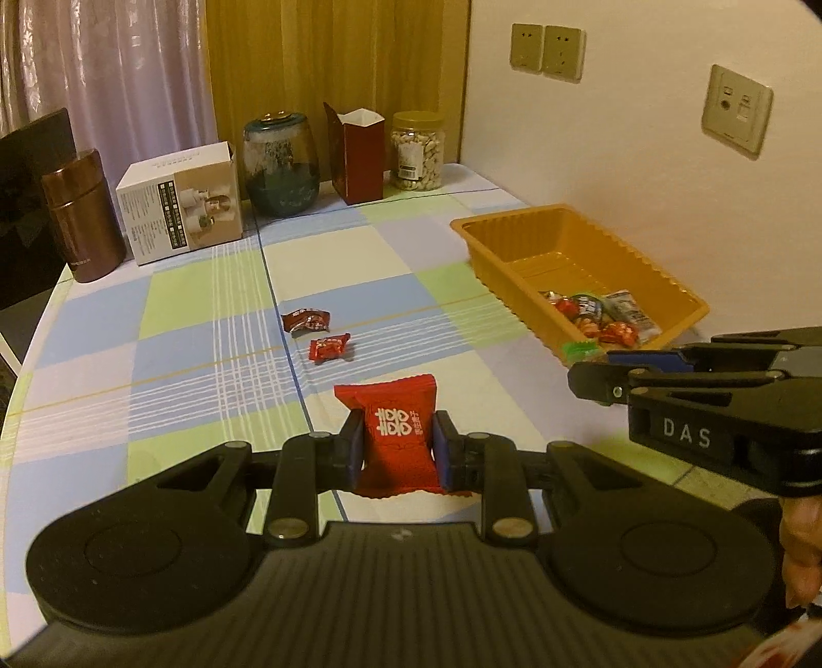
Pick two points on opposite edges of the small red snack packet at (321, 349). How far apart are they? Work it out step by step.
Actual size ~ 3.8 cm
Edge pixels: (308, 352), (346, 344)
Apparent size = sqrt((346 - 308)**2 + (352 - 344)**2) = 39 px
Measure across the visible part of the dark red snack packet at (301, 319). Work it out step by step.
Actual size ~ 5.1 cm
Edge pixels: (282, 321), (330, 318)
Apparent size = sqrt((330 - 282)**2 + (321 - 318)**2) = 48 px
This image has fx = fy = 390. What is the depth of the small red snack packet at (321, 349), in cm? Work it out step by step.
Distance from the camera = focal length * actual size / apparent size = 390 * 3.8 / 39 = 38.0 cm
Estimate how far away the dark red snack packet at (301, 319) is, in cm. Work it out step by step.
Distance from the camera = focal length * actual size / apparent size = 390 * 5.1 / 48 = 41.4 cm
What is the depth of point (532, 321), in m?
0.386
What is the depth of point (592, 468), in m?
0.081
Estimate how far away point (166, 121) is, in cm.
108.2
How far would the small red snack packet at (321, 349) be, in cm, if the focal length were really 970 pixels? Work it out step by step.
Distance from the camera = focal length * actual size / apparent size = 970 * 3.8 / 39 = 94.5 cm
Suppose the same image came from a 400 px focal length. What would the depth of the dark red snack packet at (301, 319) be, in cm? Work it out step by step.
Distance from the camera = focal length * actual size / apparent size = 400 * 5.1 / 48 = 42.5 cm
